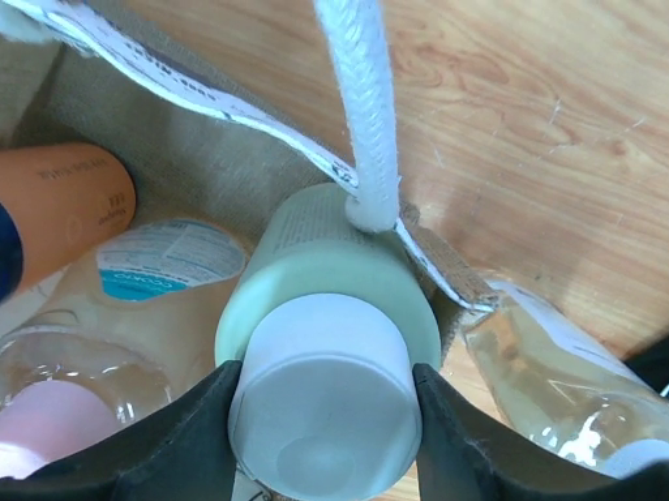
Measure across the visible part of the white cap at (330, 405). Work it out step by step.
Actual size ~ 5.5 cm
Endpoints: (304, 499), (359, 301)
Apparent size = sqrt((359 - 304)**2 + (499 - 301)**2) = 205 px
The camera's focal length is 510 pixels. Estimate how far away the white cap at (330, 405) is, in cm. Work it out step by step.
Depth = focal length * actual size / apparent size = 510 * 5.5 / 205 = 13.7 cm
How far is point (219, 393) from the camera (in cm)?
11.9
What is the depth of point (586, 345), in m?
0.226
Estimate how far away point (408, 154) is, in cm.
29.5
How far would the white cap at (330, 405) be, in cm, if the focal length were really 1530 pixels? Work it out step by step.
Depth = focal length * actual size / apparent size = 1530 * 5.5 / 205 = 41.0 cm
